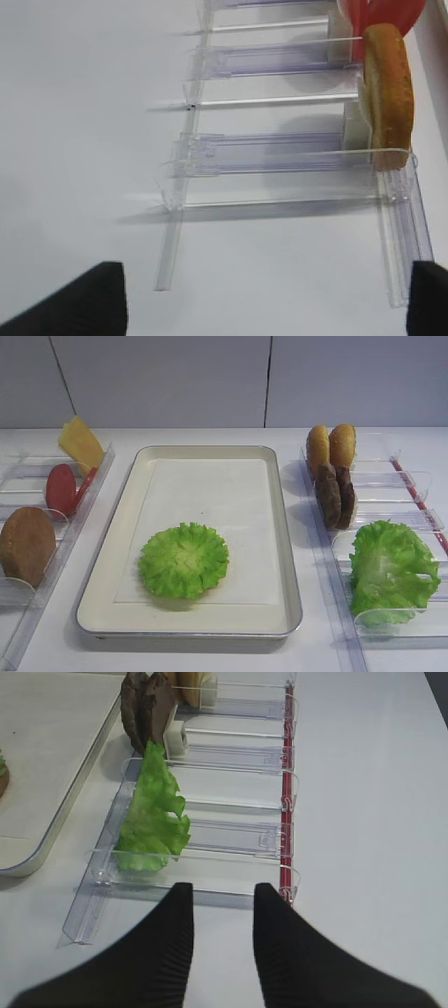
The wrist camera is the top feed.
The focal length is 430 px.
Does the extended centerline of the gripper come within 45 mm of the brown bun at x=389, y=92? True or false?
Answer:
false
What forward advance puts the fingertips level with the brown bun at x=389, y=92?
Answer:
approximately 6.2 in
